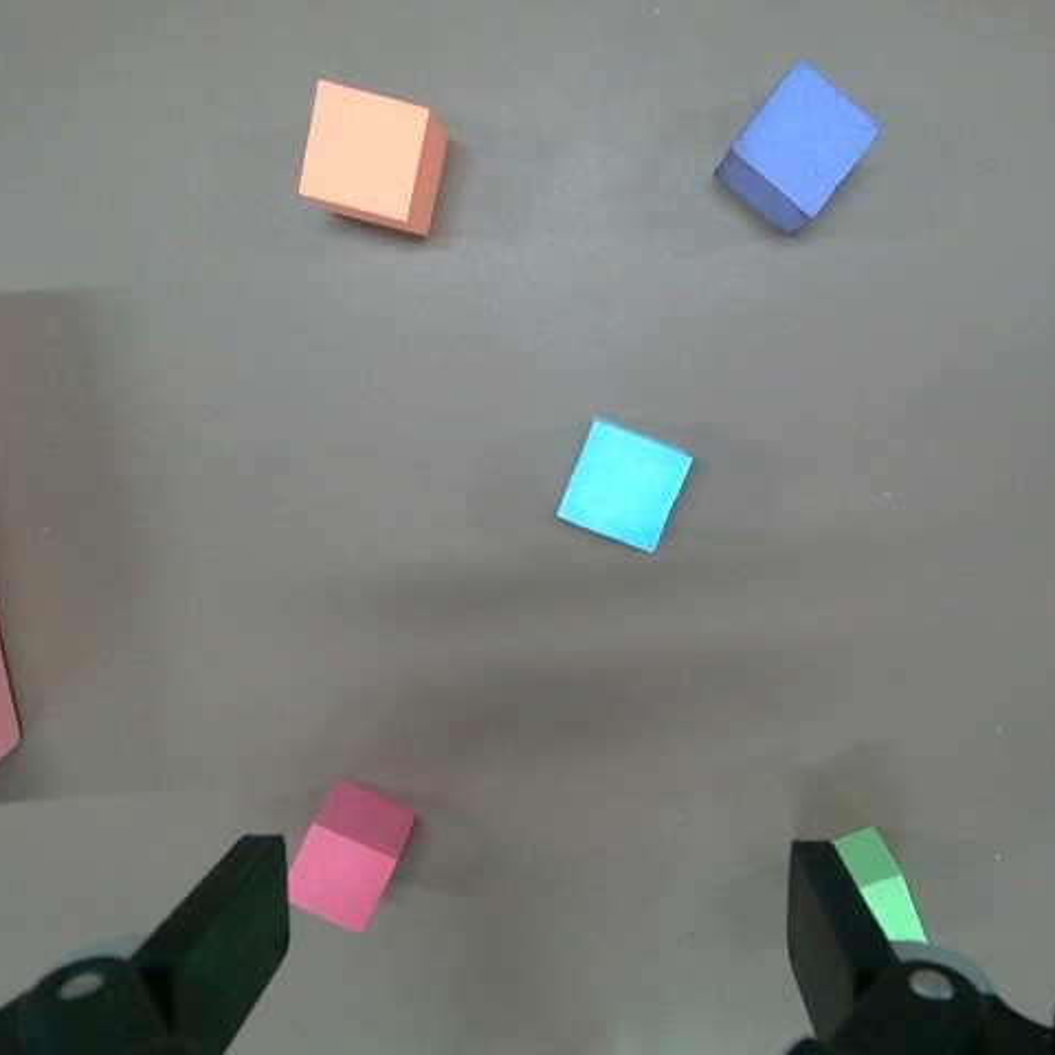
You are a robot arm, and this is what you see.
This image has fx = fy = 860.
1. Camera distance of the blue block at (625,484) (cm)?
48.9
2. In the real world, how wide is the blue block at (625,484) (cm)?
5.9
